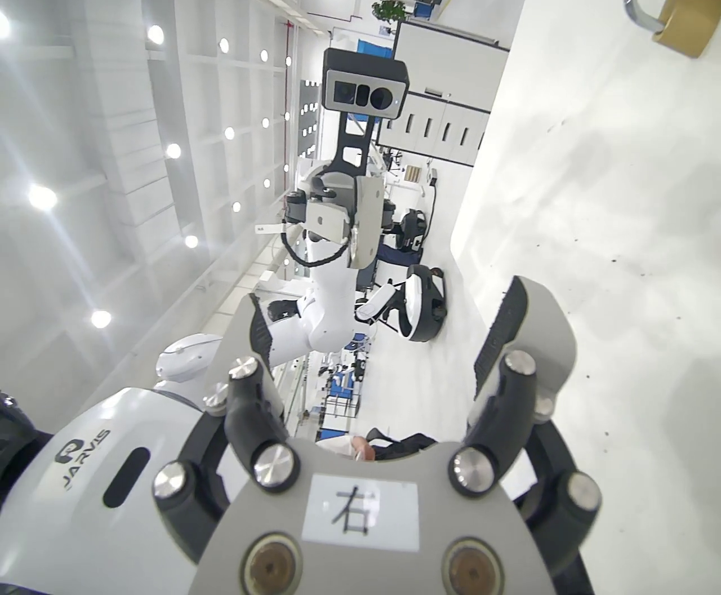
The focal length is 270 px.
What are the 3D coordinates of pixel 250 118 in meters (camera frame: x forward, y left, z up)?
(4.566, 1.919, 2.836)

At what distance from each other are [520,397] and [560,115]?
32.6 cm

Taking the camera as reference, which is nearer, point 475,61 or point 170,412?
point 170,412

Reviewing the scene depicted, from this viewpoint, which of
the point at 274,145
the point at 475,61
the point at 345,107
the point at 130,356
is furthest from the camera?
the point at 274,145

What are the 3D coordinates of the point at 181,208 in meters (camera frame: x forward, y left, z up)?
(3.804, 2.614, 1.066)

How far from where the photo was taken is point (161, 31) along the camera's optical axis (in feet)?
9.040

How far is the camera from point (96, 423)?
0.315 m

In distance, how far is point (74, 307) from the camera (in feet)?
8.729

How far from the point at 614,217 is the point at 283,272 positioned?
230.89 inches

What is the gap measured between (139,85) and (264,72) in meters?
2.504

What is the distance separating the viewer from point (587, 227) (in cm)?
21.3

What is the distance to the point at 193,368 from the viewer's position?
1.525 ft

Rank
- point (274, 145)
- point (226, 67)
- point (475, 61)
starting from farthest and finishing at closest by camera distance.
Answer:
point (274, 145), point (226, 67), point (475, 61)

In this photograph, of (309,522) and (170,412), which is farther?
(170,412)

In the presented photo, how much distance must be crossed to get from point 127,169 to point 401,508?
4.136 m

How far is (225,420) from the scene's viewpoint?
0.077 meters

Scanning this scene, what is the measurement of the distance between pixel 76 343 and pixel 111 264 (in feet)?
3.149

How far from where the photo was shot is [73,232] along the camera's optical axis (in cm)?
251.5

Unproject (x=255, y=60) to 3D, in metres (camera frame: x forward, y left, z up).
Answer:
(4.289, 1.768, 3.697)

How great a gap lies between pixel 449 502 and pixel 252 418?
5.0 centimetres

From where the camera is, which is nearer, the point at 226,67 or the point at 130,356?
the point at 130,356

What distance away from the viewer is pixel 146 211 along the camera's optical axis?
3245 millimetres

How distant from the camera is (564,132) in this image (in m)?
0.255
